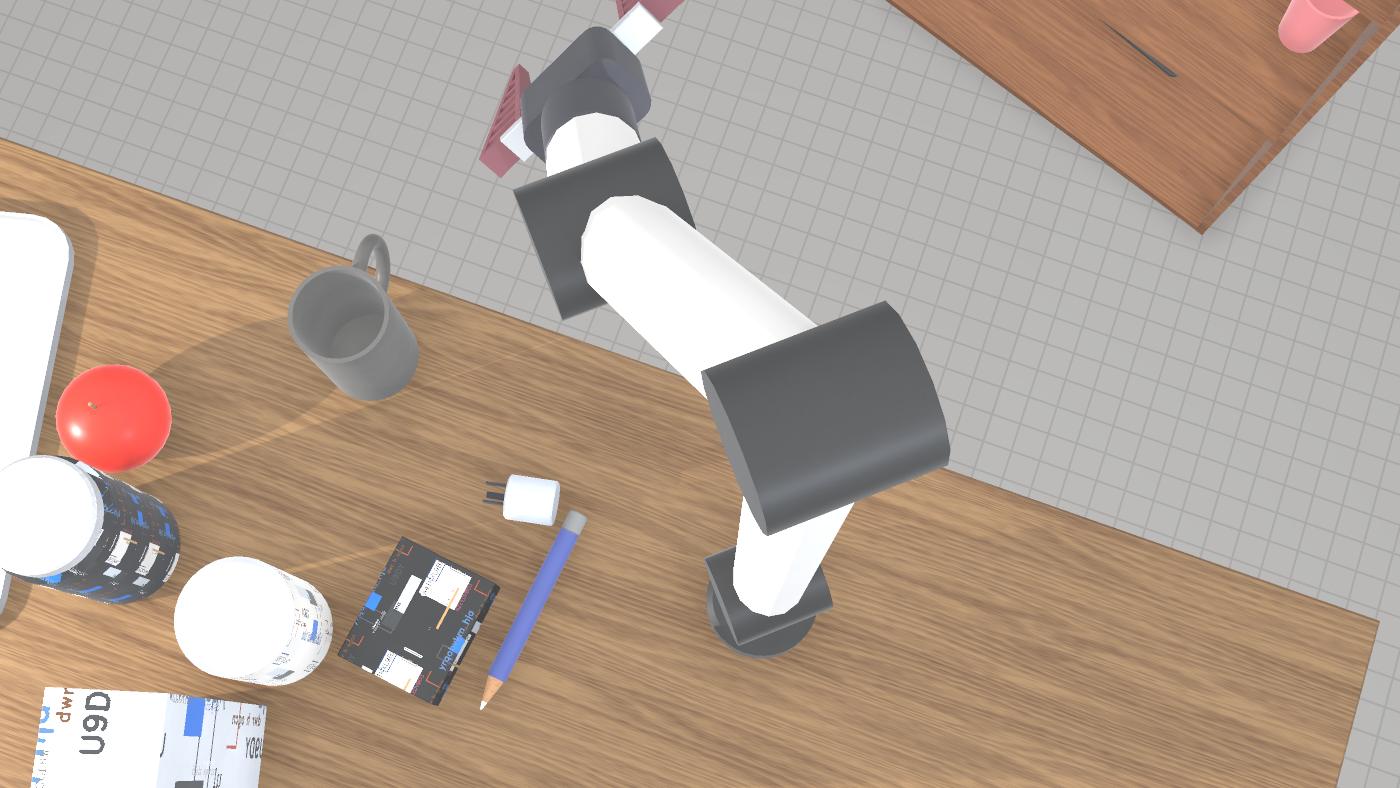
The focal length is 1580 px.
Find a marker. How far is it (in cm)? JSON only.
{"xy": [533, 604], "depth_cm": 106.1}
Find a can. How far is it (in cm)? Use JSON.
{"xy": [252, 622], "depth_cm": 96.3}
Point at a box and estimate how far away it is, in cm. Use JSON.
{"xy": [419, 621], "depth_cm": 104.3}
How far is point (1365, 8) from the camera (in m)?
1.43
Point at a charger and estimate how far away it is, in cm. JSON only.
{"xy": [527, 499], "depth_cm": 105.9}
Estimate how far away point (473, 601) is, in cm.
104.6
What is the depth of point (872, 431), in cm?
47.2
